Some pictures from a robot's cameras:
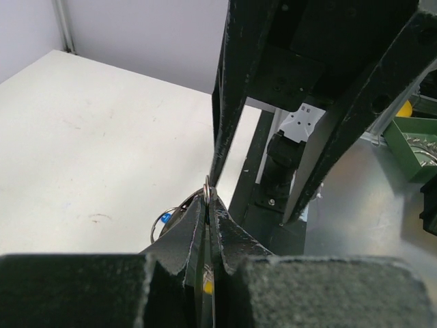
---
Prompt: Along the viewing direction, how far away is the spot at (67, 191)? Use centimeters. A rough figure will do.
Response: 60

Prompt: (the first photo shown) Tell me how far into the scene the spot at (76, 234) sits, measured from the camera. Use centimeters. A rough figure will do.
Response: 54

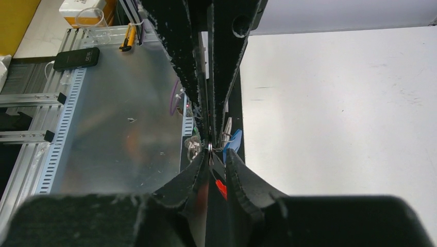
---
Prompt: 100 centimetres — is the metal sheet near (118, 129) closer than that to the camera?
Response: Yes.

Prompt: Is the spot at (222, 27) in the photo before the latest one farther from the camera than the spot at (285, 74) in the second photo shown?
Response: Yes.

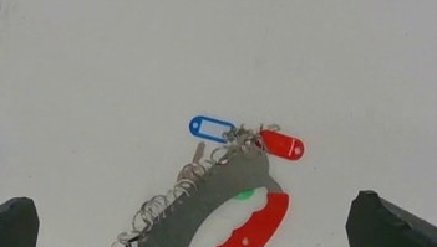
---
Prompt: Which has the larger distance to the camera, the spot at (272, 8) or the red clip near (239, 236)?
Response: spot at (272, 8)

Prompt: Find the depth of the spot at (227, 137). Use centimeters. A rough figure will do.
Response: 53

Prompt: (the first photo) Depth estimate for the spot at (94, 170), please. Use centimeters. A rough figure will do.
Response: 64

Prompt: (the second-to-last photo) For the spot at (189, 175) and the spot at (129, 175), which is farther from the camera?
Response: spot at (129, 175)

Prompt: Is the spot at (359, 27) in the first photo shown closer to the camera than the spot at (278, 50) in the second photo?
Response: Yes.

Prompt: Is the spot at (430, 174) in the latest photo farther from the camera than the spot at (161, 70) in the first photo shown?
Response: No.

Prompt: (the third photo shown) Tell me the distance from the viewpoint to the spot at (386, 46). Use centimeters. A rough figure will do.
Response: 57

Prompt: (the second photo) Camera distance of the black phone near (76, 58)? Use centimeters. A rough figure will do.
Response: 74

